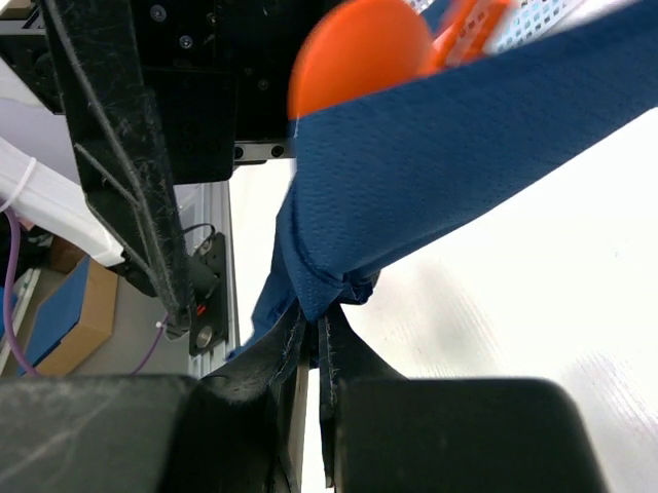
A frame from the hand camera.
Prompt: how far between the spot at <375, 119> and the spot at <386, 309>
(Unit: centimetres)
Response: 31.6 centimetres or so.

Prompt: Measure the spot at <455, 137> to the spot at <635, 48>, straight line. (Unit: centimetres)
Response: About 3.4 centimetres apart.

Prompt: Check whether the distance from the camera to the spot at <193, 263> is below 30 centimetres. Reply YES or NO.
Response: NO

